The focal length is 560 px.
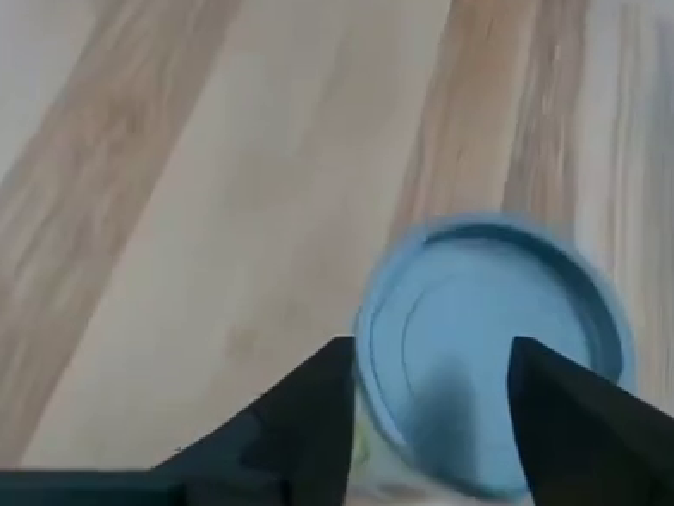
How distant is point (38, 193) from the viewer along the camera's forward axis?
197mm

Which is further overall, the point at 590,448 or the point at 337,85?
the point at 337,85

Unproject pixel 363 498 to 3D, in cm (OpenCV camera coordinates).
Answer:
(0.9, 7.8, 17.5)

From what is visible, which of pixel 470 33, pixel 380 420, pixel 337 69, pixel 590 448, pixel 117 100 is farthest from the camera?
pixel 470 33

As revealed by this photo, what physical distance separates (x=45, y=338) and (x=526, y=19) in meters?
0.247

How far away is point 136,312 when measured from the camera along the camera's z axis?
0.613 feet

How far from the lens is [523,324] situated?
12.2 cm

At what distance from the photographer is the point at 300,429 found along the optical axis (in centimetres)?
6.7

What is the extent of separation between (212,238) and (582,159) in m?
0.161

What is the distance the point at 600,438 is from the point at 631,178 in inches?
8.24

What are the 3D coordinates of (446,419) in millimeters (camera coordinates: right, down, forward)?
(23, 34, 113)

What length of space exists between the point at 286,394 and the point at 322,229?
0.439 ft

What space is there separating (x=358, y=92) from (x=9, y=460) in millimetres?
177

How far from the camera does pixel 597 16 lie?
10.94 inches

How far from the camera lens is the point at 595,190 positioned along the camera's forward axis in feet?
0.774

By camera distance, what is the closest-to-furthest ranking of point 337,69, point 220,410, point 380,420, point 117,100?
point 380,420, point 220,410, point 117,100, point 337,69

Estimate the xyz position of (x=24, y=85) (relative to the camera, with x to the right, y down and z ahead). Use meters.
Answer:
(-0.112, -0.060, 0.212)

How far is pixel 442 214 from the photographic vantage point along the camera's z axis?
219 mm

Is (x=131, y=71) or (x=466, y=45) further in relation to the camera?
(x=466, y=45)

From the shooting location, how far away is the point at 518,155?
0.774 ft

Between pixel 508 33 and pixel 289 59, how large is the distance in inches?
4.21

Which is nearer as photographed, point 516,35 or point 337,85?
point 337,85

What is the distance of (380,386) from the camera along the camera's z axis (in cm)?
11.5
